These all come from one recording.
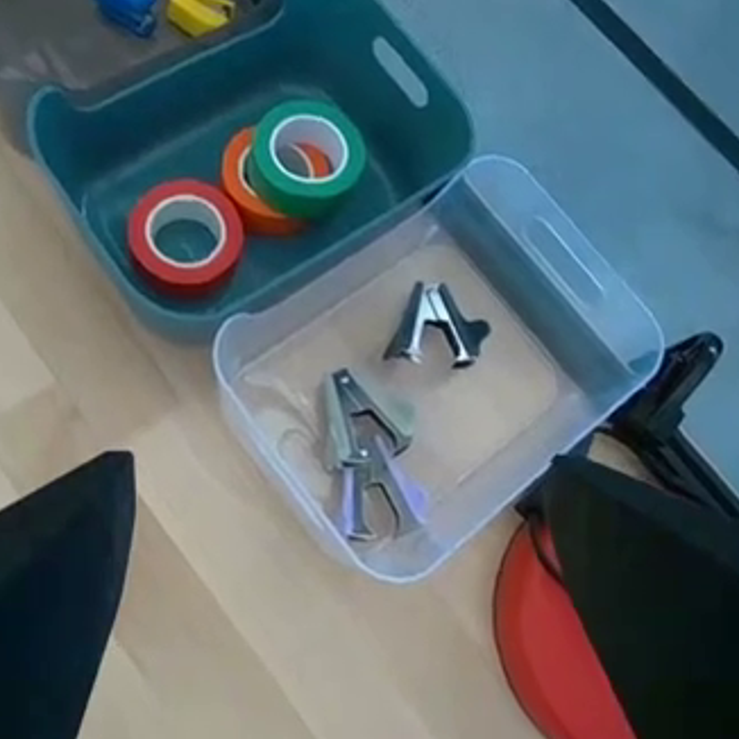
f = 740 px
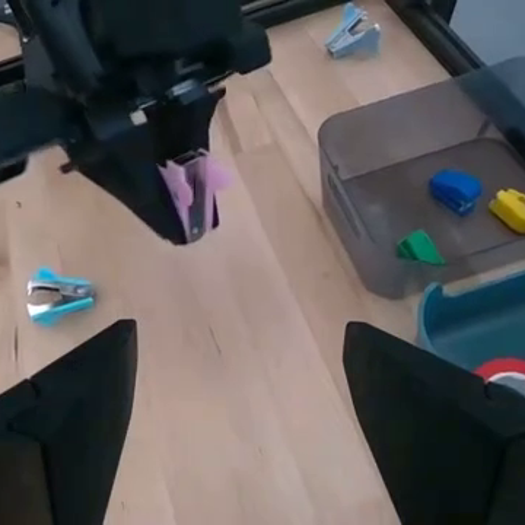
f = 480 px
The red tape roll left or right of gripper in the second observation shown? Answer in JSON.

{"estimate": "right"}

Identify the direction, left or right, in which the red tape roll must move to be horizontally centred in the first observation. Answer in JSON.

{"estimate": "right"}

